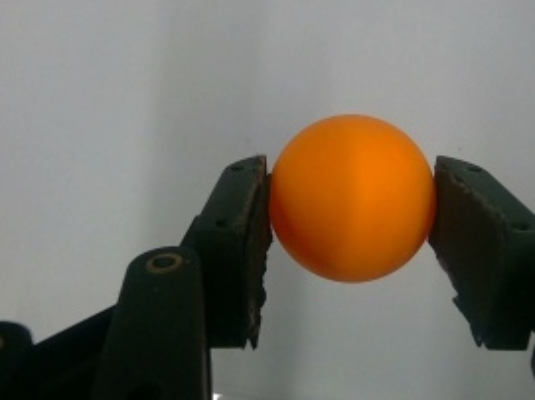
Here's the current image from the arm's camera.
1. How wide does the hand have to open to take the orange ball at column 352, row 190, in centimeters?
3.3
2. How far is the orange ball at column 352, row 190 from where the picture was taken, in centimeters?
7.9
